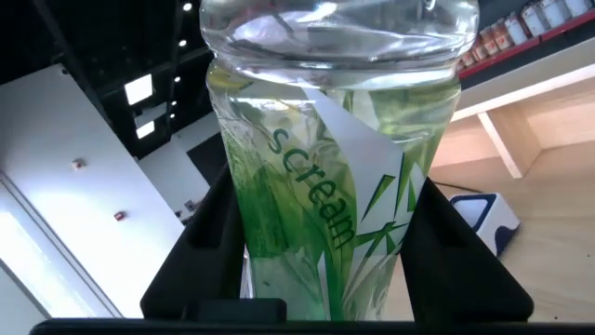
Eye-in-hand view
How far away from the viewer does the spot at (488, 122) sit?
It's about 58 cm away.
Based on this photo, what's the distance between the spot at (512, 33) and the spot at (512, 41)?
Straight line: 5 cm.
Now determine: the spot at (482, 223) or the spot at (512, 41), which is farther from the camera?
I'd go with the spot at (512, 41).
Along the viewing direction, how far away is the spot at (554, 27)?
Around 152 cm.
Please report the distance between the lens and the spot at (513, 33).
I'd say 165 cm.
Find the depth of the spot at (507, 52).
About 170 cm.
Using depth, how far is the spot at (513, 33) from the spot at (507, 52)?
About 10 cm, straight-line.
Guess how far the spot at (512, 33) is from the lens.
Its depth is about 165 cm.
